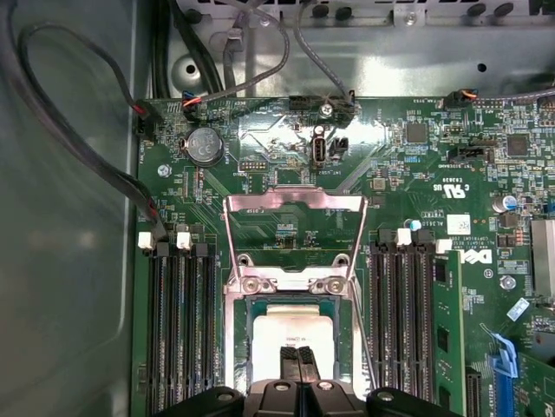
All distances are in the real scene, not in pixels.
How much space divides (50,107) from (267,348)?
0.145 m

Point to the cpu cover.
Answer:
(295, 201)

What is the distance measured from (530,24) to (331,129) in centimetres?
14.8

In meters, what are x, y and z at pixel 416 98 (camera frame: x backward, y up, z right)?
(-0.200, 0.067, 0.081)

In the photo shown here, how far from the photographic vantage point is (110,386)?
0.176 meters

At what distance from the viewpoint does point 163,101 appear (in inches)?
8.01

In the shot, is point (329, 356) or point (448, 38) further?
point (448, 38)

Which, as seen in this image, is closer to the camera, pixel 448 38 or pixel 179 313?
pixel 179 313

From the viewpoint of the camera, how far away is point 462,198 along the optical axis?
7.66 inches

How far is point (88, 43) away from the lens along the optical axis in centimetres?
14.0

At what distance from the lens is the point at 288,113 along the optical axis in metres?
0.201

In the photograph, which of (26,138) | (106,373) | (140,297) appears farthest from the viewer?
(140,297)

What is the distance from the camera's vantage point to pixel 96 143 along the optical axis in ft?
0.529

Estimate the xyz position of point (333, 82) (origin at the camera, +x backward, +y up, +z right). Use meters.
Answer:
(-0.215, 0.082, 0.035)

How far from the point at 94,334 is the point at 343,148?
159mm

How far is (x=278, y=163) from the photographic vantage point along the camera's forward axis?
198 mm

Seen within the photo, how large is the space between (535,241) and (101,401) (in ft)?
0.801

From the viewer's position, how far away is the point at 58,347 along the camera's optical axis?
135mm
